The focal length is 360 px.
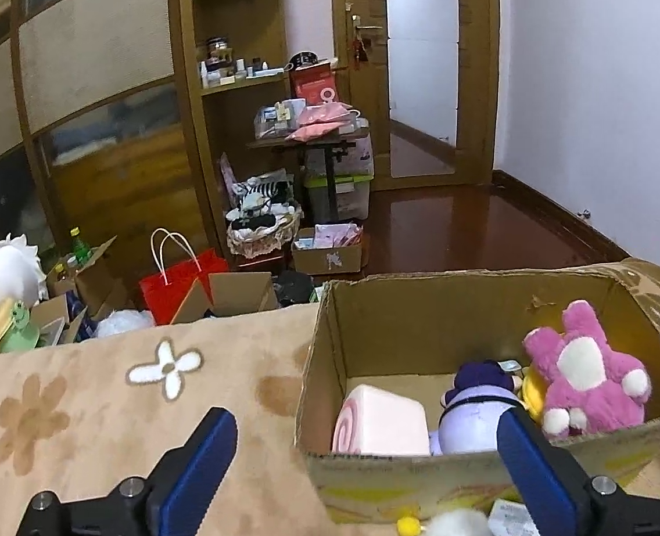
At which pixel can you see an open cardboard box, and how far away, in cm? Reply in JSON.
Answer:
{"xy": [390, 318], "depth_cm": 27.5}

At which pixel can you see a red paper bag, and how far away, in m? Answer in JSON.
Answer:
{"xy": [181, 283], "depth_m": 0.801}

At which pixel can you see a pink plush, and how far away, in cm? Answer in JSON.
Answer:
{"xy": [588, 382], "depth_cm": 17.0}

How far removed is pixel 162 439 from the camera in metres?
0.277

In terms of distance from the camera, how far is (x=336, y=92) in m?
1.499

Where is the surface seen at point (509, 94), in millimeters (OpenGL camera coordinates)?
(979, 1030, -1703)

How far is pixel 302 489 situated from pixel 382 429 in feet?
0.284

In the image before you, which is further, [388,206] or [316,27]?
[388,206]

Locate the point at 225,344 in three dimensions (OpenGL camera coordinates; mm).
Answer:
(-116, -81, -378)

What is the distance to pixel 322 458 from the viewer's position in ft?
0.476

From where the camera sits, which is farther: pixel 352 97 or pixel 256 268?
pixel 352 97

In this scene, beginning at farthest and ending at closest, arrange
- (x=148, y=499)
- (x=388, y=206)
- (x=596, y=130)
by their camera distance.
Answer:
(x=388, y=206) → (x=596, y=130) → (x=148, y=499)

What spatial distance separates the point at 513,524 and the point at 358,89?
5.981ft

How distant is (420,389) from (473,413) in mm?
82

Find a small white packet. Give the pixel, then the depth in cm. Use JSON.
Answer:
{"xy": [515, 527], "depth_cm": 16.0}

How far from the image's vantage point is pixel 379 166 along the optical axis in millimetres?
1891

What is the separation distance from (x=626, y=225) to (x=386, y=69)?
133.2cm

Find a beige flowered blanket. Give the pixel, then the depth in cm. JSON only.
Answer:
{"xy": [82, 428], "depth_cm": 28.8}

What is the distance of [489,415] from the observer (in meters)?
0.206

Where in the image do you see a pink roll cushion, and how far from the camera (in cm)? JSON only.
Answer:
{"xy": [381, 423], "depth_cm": 20.7}

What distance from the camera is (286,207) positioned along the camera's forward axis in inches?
50.98

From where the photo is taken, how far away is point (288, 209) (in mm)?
1283

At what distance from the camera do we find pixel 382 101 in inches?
67.39
